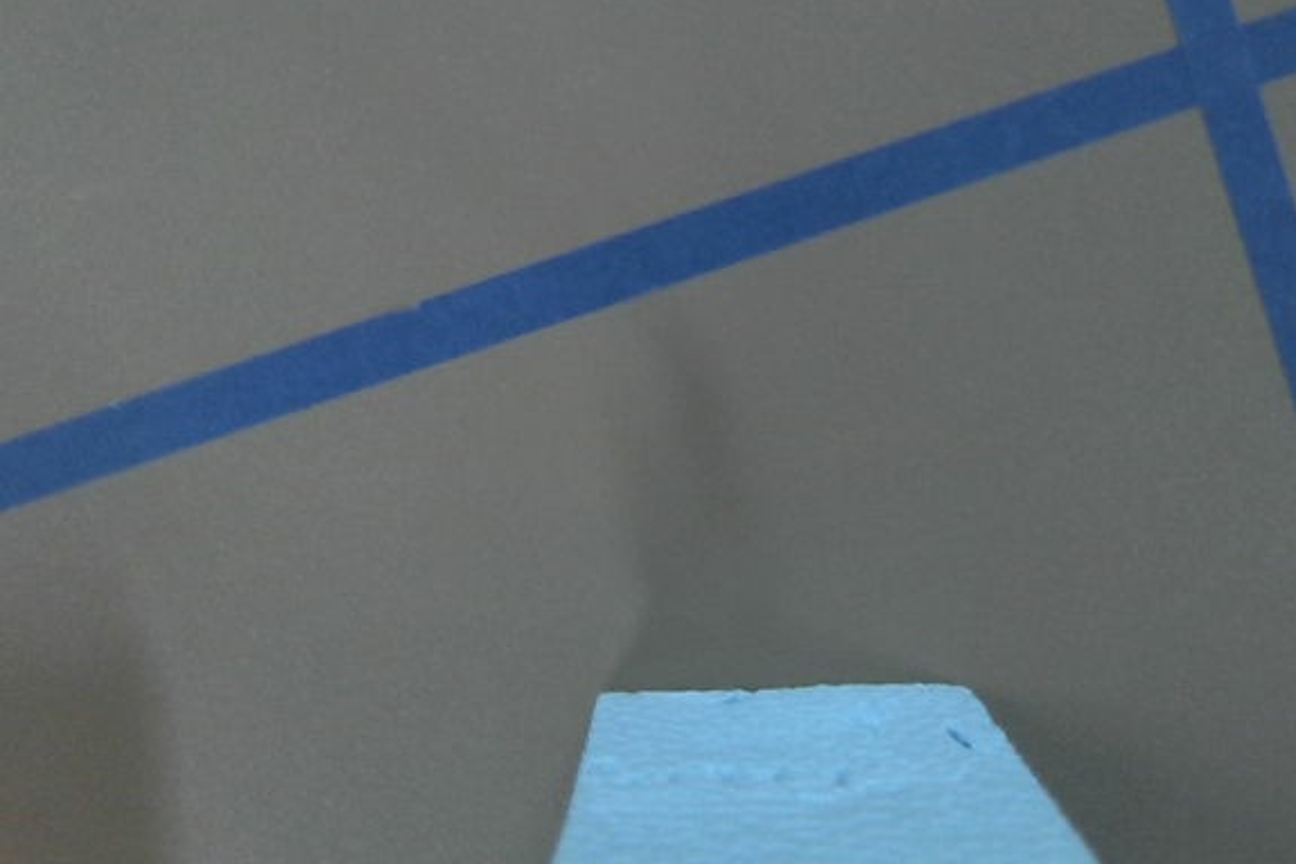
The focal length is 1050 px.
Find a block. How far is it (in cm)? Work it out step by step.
Location: (809, 781)
Endpoints: (576, 782), (1037, 782)
Span in pixels = 1037 - 576 = 461 px
Actual span: about 5.8 cm
Depth = focal length * actual span / span in pixels = 1050 * 5.8 / 461 = 13.2 cm
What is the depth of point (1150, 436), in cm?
16.7
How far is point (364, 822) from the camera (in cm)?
16.4
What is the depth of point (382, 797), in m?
0.164
